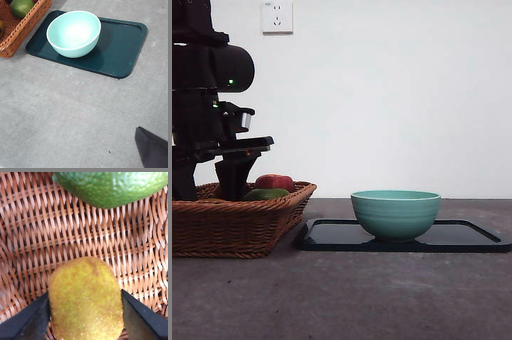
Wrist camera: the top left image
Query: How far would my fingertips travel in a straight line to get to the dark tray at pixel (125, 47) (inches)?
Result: Distance is 14.7 inches.
